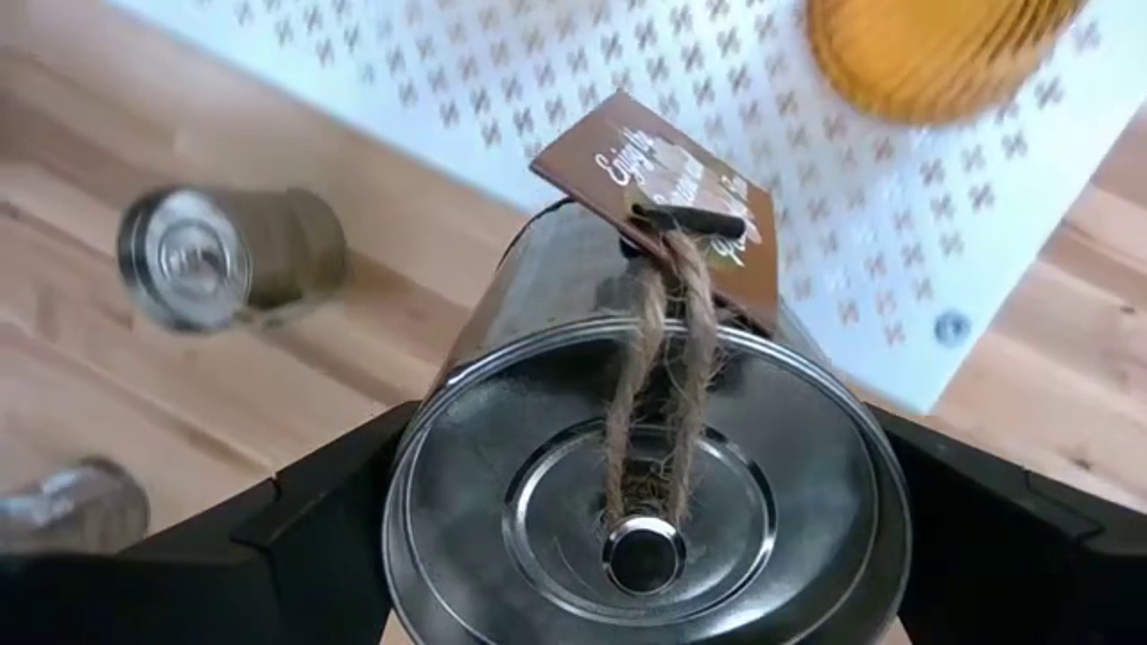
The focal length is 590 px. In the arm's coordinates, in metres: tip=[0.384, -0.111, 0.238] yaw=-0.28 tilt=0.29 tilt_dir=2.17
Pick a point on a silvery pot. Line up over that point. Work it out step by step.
Silvery pot: pixel (646, 493)
Where the gripper would land: (642, 425)
Error right in the image ≈ 0.004 m
Error up in the image ≈ 0.000 m
Image right, in the arm's axes = (cos(yaw), sin(yaw)) = (cos(-0.28), sin(-0.28)) = (0.961, -0.276)
Image up, in the arm's axes = (-sin(yaw), cos(yaw)) = (0.276, 0.961)
Move = error right × image right + error up × image up = 0.004 × (0.961, -0.276) + 0.000 × (0.276, 0.961) = (0.004, -0.001) m
Target = tip + move = (0.384, -0.111) + (0.004, -0.001) = (0.388, -0.112) m
Length of the move = √(0.004² + (-0.001)²) = 0.004 m
Lined up before the move (within 0.02 m)? 0.004 < 0.02, so yes
